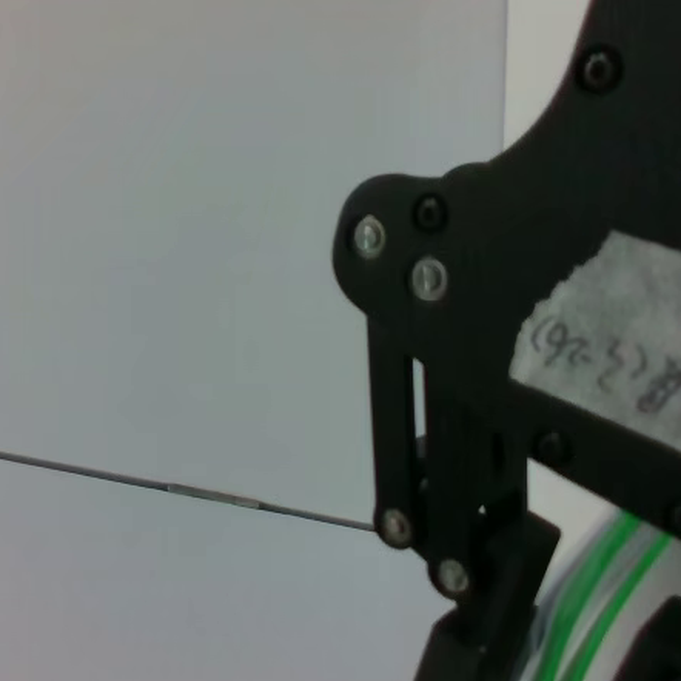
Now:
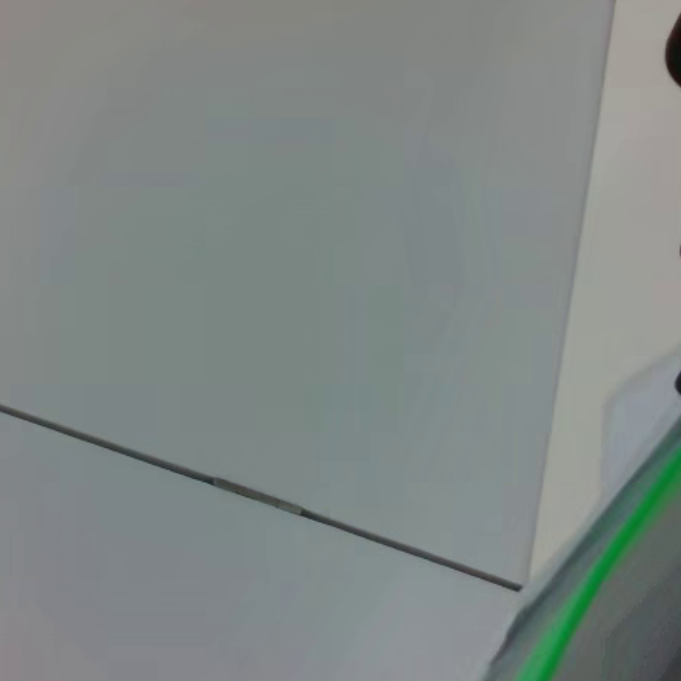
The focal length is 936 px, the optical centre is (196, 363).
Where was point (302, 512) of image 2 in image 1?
[260, 505]
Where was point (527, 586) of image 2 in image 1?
hidden
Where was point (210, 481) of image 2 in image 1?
[167, 488]
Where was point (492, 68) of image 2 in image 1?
[392, 44]
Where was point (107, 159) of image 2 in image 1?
[24, 184]
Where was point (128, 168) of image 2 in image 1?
[47, 190]
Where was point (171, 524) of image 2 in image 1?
[135, 536]
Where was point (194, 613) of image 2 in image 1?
[168, 620]
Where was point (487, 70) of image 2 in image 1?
[388, 46]
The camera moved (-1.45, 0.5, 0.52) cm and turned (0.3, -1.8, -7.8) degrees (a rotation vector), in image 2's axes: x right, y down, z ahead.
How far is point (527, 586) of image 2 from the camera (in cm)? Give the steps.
Match in image 1: hidden, so can't triangulate
Estimated depth ≈ 44.4 cm
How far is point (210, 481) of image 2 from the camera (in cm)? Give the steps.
Match in image 1: (167, 488)
Lens distortion: small
Without the rotation = (167, 488) rotated by (-0.3, 1.8, 7.8) degrees = (179, 490)
Shift in x = 179 - 210 = -31 px
Pixels from centre = 179 - 196 = -17 px
Depth = (focal length · move right - pixels from centre · move ahead) / shift = (936 · (-1.45) - (-17) · 0.52) / (-31) = (-1357.2 - (-8.84)) / (-31) = -1348.36 / (-31) = 43.5 cm
